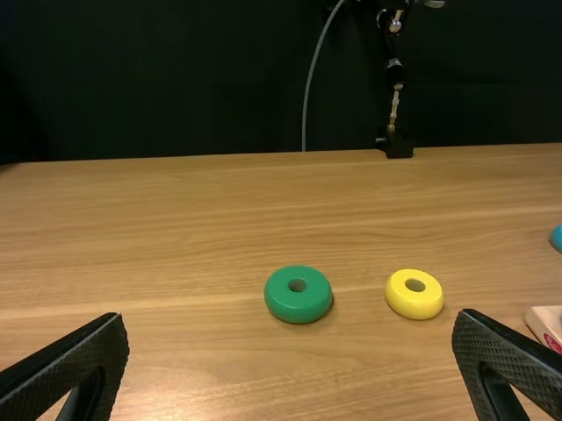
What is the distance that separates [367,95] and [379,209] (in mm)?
318

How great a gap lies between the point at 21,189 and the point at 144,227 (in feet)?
0.760

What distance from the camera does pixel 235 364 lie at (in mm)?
248

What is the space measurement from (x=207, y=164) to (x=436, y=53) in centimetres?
48.1

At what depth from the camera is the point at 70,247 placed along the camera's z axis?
1.212 ft

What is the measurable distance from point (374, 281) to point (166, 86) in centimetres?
51.2

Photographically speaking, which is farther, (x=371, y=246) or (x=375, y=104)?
(x=375, y=104)

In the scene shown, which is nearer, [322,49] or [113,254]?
[113,254]

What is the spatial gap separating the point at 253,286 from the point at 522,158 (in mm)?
551

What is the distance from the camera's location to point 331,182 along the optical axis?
1.671ft

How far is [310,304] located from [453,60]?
2.004ft

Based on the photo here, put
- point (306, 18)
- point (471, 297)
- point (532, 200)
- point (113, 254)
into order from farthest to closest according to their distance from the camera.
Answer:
point (306, 18), point (532, 200), point (113, 254), point (471, 297)

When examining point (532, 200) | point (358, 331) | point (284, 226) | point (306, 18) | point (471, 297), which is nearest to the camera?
point (358, 331)

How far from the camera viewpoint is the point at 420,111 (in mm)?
702

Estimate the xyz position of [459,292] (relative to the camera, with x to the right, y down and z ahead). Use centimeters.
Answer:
(16.1, 7.7, 31.2)

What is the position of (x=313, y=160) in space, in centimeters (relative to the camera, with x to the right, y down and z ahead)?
(5.1, -8.3, 58.3)

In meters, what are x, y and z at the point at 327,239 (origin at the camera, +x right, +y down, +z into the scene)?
(0.049, 0.034, 0.386)

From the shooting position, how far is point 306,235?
1.283ft

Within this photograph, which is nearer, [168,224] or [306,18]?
[168,224]

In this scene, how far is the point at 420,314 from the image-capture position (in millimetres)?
277

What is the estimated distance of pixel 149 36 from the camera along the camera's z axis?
57.9 cm

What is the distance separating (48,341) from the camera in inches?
10.41

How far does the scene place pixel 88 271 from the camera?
337 mm
